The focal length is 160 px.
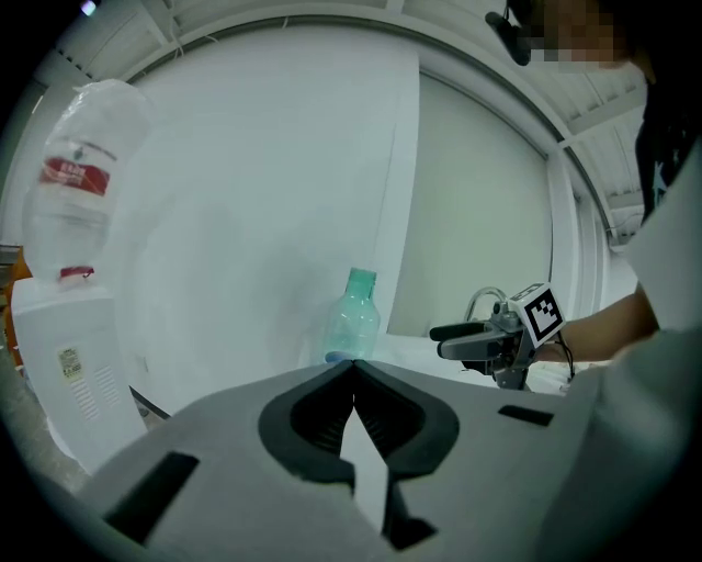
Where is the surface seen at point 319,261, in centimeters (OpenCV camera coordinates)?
(-9.5, -5.2, 48.8)

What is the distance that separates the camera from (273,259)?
47.4 cm

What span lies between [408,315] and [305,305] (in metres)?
0.42

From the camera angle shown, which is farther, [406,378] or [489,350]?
[489,350]

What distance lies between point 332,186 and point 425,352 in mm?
621

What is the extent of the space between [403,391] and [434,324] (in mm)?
727

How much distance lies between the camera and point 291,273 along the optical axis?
0.48 m

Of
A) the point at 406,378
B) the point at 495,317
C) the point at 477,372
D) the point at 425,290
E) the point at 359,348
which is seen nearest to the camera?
the point at 406,378

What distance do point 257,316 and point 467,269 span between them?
0.90 m

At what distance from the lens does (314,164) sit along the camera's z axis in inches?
18.57

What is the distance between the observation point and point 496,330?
0.578ft

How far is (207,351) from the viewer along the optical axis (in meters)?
0.46

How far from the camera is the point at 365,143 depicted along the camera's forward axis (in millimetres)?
483

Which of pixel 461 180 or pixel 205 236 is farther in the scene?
pixel 461 180

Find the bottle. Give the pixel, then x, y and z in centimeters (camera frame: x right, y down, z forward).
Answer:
(354, 319), at (0.7, 9.0, 35.8)

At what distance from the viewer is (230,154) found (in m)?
0.44

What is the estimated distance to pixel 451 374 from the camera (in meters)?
0.41

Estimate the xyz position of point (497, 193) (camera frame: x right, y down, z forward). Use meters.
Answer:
(0.854, -0.501, 0.718)
